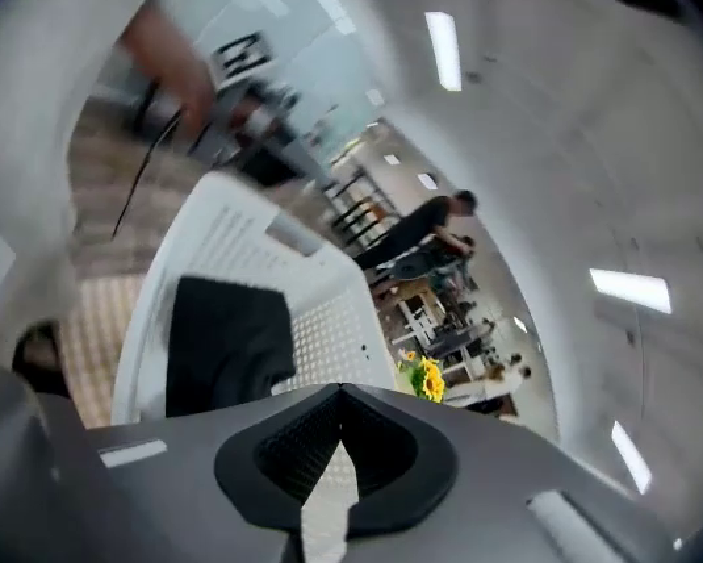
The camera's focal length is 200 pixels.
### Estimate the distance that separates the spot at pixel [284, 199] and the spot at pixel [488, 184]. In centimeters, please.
318.3 centimeters.

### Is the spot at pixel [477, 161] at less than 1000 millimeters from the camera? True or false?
False.

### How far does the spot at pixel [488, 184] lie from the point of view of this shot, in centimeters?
273.4 centimeters.

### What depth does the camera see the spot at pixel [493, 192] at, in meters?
2.729 meters.

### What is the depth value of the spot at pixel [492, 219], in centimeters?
281.0 centimeters.

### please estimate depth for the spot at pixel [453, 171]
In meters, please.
2.900 meters.

